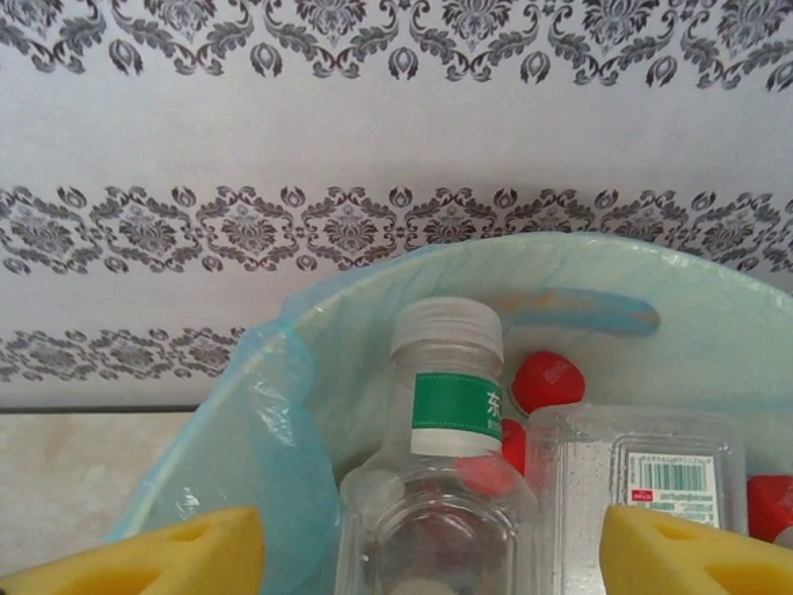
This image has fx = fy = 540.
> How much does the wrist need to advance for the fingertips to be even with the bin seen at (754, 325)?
10.9 cm
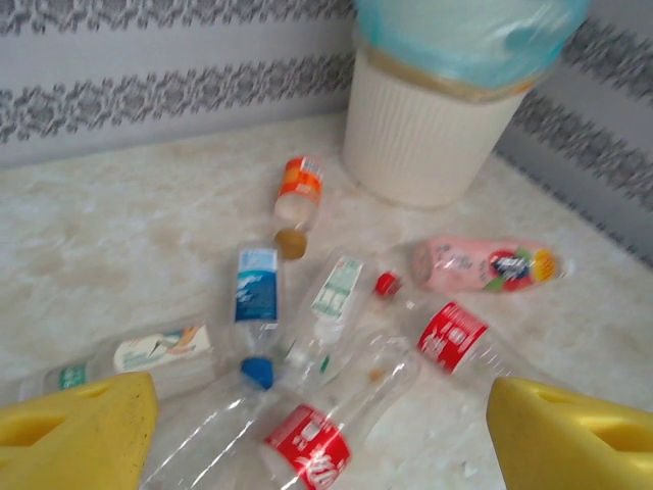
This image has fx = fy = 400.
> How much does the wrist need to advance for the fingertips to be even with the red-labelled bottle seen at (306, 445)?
13.6 cm
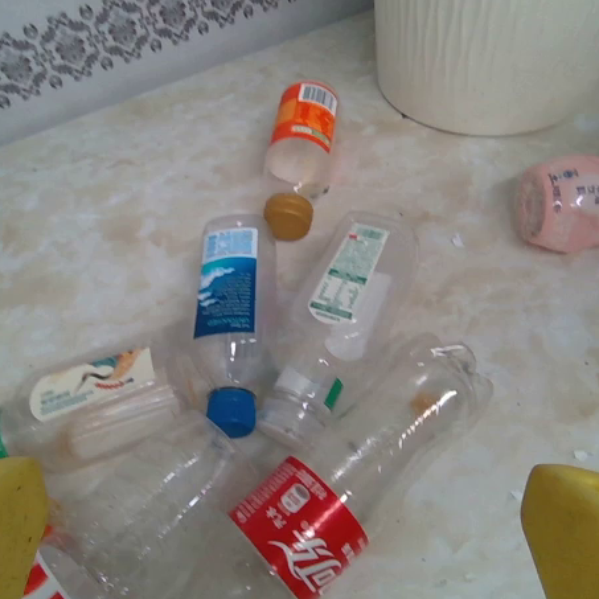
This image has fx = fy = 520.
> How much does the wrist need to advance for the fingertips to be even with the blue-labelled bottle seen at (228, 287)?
24.5 cm
